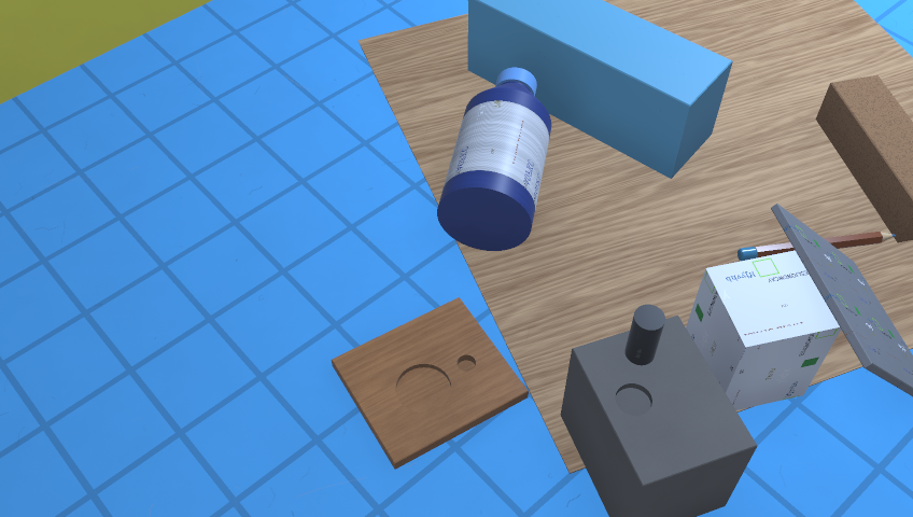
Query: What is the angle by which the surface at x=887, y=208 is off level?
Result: 90°.
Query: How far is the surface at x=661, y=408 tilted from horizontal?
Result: 0°.
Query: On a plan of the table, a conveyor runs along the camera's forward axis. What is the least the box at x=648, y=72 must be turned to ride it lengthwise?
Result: 51°.
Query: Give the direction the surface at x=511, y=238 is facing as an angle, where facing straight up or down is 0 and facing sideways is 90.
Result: 90°.
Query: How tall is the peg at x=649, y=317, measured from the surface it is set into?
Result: 3.4 cm.
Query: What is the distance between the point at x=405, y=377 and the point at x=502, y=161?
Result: 15.3 cm.
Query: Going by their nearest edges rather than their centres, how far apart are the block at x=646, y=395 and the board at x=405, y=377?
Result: 2.3 cm.
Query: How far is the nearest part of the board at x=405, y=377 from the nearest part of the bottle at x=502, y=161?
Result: 4.6 cm.
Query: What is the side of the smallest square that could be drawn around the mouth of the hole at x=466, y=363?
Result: 1.2 cm.
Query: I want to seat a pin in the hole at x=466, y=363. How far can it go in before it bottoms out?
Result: 0.6 cm.
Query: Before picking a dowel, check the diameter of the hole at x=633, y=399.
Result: 1.9 cm.
